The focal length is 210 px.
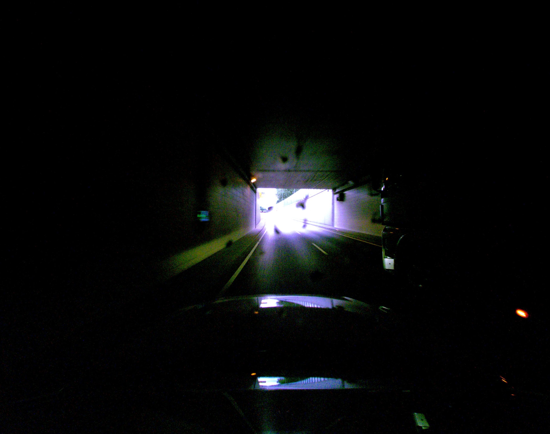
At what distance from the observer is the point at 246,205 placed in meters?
15.6

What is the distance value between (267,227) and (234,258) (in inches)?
814

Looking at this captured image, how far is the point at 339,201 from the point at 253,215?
353 inches

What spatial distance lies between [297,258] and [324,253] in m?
1.31

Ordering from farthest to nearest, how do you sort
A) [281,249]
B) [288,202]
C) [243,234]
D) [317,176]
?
[288,202] > [317,176] > [243,234] > [281,249]

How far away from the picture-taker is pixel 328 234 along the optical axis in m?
16.8

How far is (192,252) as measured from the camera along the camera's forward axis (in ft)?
18.4

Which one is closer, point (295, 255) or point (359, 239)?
point (295, 255)

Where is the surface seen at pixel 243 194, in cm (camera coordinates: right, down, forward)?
(-242, -143, 1403)

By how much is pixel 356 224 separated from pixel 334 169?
552 cm

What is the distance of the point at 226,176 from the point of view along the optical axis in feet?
30.9

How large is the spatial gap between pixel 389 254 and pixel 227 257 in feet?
16.2

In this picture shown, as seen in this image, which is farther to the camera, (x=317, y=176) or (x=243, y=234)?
(x=317, y=176)

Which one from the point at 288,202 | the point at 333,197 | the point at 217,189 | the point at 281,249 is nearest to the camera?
the point at 217,189

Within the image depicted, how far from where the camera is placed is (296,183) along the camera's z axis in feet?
65.7

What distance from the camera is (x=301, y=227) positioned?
2501 centimetres

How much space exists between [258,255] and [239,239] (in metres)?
4.63

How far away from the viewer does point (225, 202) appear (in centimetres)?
914

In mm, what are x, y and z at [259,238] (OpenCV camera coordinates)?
(-1301, 1572, 14088)

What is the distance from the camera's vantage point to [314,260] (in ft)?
22.9

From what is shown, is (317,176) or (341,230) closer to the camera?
(317,176)

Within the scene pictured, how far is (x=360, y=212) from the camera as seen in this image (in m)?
16.2

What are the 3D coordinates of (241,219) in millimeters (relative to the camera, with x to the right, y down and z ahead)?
(-2423, 243, 13394)
